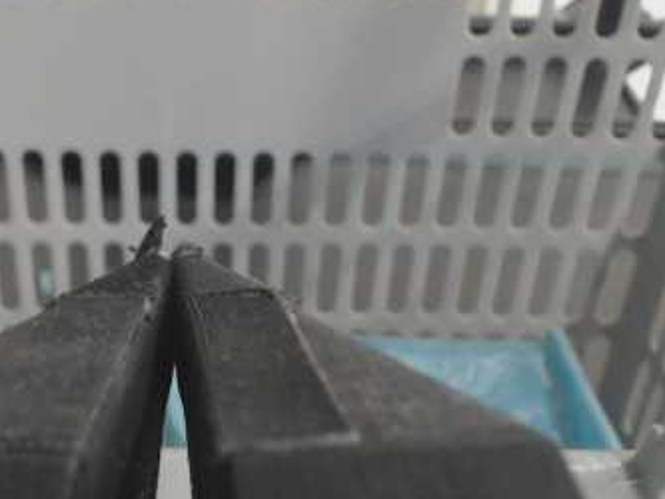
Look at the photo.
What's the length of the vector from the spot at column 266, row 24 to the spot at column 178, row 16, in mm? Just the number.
29
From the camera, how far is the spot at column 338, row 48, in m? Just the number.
0.426
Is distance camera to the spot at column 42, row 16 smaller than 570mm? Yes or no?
yes
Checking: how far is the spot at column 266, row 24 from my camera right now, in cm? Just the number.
41.6
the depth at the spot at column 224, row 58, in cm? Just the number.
42.0
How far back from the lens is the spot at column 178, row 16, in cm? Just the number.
40.9
